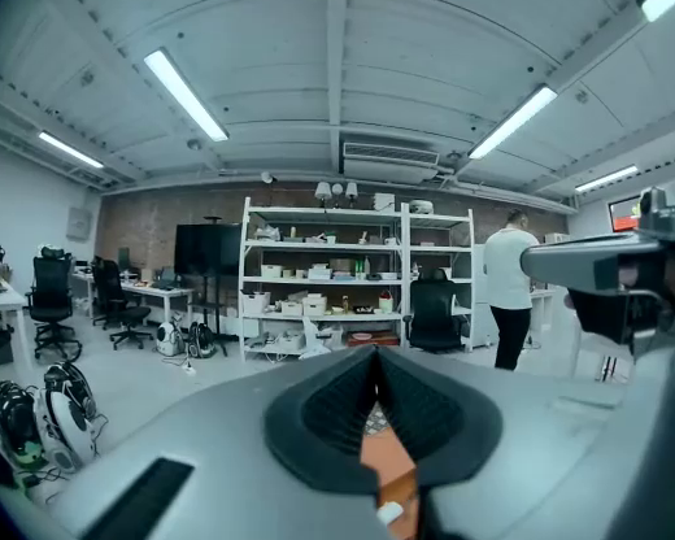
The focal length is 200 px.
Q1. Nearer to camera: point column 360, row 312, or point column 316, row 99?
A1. point column 316, row 99

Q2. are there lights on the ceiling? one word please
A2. yes

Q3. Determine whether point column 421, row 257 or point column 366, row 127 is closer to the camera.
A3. point column 366, row 127

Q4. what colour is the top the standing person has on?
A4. the person's top is white.

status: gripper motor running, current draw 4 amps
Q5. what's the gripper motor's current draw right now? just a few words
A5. it's 4 amps

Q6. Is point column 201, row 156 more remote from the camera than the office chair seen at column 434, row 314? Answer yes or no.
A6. yes

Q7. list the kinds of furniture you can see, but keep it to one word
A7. shelves

